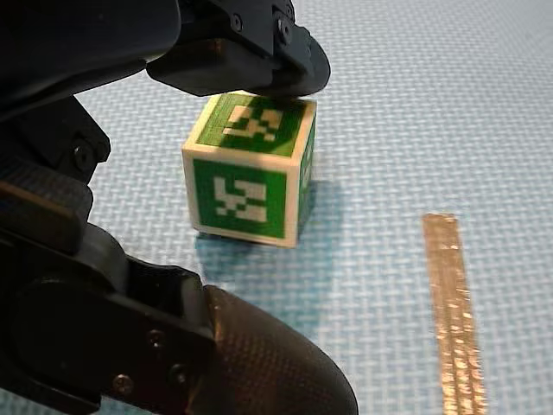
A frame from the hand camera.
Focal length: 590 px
> How far is point (398, 119) from me, looking through this camera? A rough figure will do.
Depth: 22 centimetres.
> Which object has the greater depth, point (143, 246) or point (369, 95)?
Point (369, 95) is further.
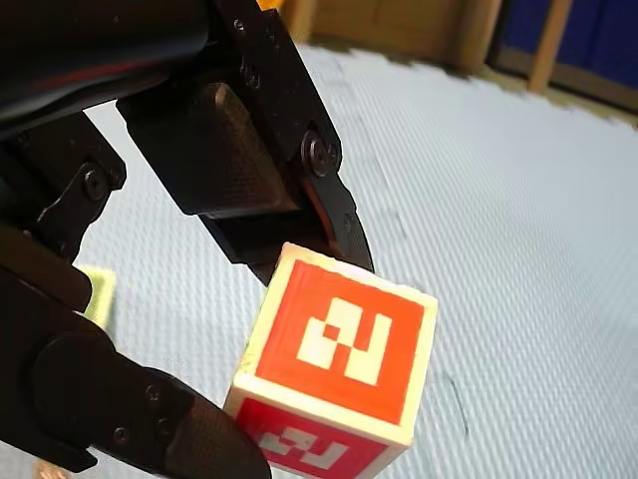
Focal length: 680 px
> How far is point (510, 71) from me, looking through this camera? A rough figure will do.
Depth: 235 centimetres.
> Which object has the greater depth, point (548, 443) or point (532, 255)?
Point (532, 255) is further.
